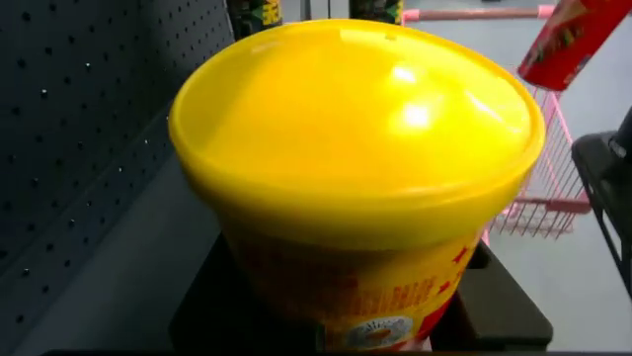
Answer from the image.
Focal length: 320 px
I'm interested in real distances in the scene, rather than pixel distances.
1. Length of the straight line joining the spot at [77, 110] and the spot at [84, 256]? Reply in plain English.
The spot at [77, 110] and the spot at [84, 256] are 143mm apart.
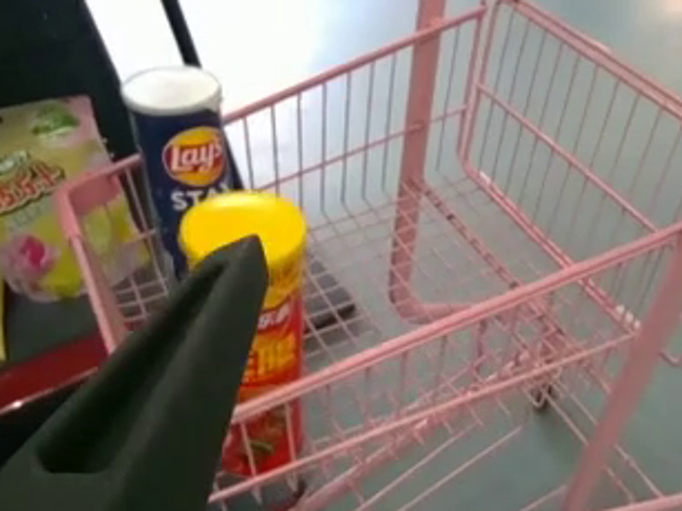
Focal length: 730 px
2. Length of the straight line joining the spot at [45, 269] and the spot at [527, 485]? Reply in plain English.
The spot at [45, 269] and the spot at [527, 485] are 765mm apart.
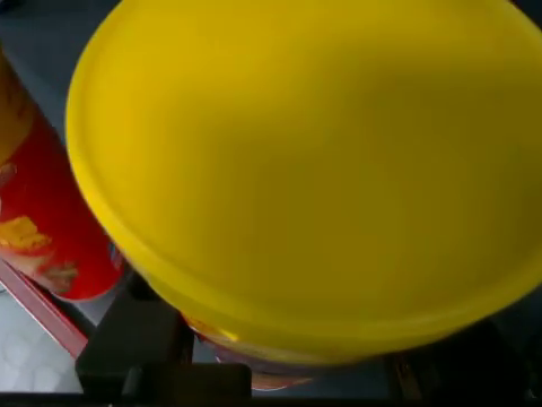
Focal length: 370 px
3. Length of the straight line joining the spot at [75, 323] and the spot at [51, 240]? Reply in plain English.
The spot at [75, 323] and the spot at [51, 240] are 128mm apart.
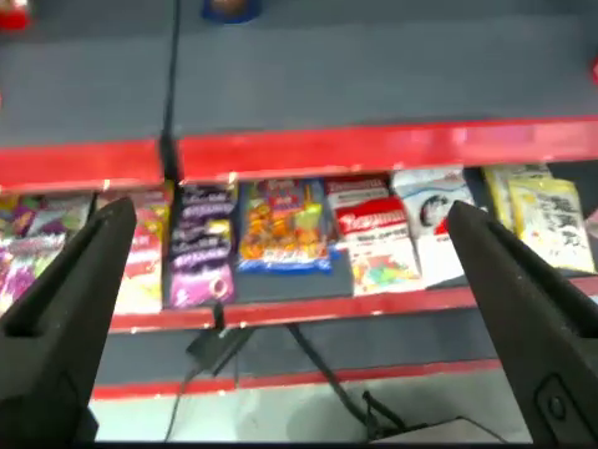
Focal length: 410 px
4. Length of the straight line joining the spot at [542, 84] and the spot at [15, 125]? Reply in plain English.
The spot at [542, 84] and the spot at [15, 125] are 480mm apart.
